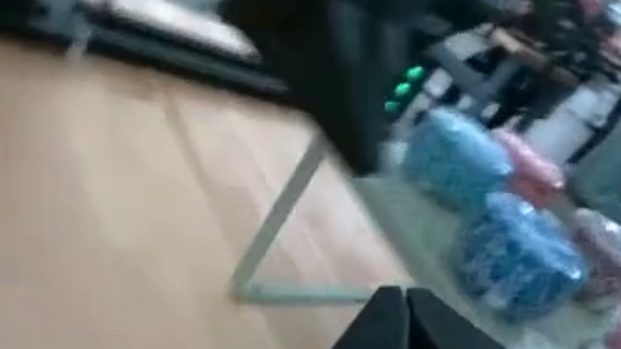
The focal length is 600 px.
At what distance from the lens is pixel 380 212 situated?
0.315 meters

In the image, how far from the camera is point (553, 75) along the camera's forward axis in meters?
3.495

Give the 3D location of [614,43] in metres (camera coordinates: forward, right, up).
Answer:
(3.637, 1.879, 0.809)

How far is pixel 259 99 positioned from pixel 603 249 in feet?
1.434

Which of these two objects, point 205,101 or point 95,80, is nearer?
point 95,80

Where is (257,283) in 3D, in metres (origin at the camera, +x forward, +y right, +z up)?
(0.428, -0.037, -0.078)

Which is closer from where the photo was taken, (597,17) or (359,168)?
(359,168)

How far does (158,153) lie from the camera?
0.498m

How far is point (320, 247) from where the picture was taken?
20.33 inches

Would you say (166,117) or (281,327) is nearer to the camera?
(281,327)

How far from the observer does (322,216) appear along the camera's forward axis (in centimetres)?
56.3

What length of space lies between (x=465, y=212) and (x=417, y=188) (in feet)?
0.114

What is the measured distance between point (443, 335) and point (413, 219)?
0.243m

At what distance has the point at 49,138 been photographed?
1.440ft

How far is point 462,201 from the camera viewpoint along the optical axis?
1.160 feet

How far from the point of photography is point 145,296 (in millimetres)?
367

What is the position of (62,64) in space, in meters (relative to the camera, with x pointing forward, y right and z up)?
(0.527, -0.207, 0.092)

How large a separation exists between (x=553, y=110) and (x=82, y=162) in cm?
360.6

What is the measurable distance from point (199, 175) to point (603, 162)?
3.867 meters

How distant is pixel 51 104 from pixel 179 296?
193mm

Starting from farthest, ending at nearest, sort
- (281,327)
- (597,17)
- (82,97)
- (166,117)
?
(597,17)
(166,117)
(82,97)
(281,327)

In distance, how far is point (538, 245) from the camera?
28.5cm

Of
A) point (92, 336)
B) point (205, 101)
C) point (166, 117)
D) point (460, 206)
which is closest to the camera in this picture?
point (92, 336)
